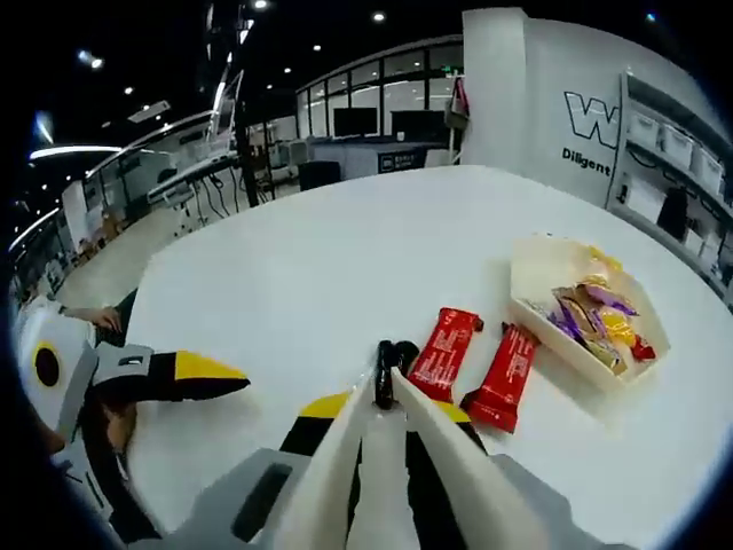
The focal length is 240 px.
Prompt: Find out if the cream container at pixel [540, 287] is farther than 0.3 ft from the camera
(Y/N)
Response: Y

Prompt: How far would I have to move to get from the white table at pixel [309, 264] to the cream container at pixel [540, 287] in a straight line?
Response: roughly 0.8 ft

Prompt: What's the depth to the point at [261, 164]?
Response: roughly 11.7 ft

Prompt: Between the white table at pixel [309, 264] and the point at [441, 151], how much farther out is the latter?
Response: roughly 6.0 ft

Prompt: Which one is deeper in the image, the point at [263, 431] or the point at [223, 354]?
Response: the point at [223, 354]

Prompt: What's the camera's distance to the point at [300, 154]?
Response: roughly 12.0 ft

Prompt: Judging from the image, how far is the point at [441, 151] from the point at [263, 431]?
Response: roughly 8.4 ft

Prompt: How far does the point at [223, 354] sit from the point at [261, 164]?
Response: roughly 14.9 ft

